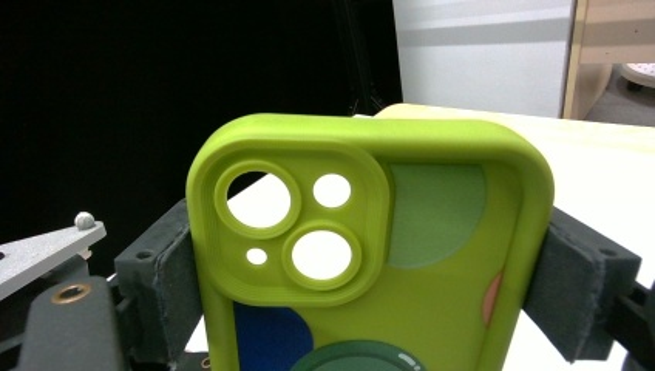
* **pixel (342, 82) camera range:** 1.546 metres
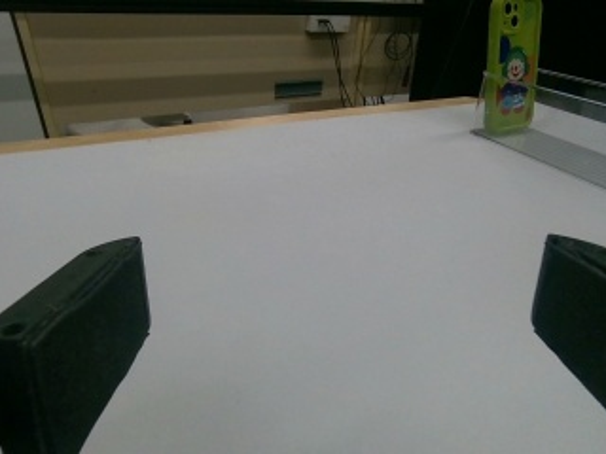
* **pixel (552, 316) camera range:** 0.089 metres
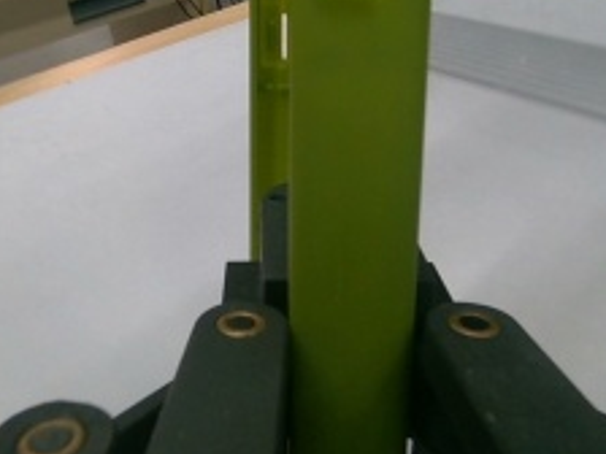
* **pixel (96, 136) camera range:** 0.330 metres
